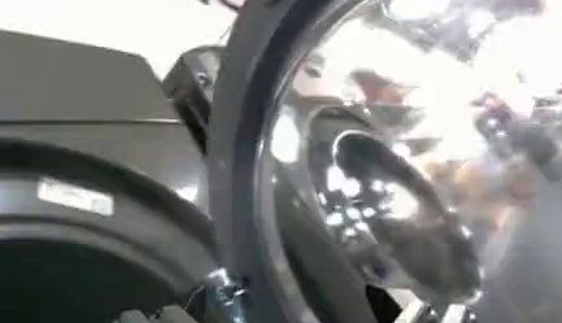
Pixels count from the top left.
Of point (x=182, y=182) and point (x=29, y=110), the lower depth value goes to point (x=29, y=110).
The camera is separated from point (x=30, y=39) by 52.9 centimeters.
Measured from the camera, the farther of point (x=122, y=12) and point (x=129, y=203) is point (x=122, y=12).
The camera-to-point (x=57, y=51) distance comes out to 55.1 centimeters.
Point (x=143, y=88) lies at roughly 62.5 centimeters from the camera.
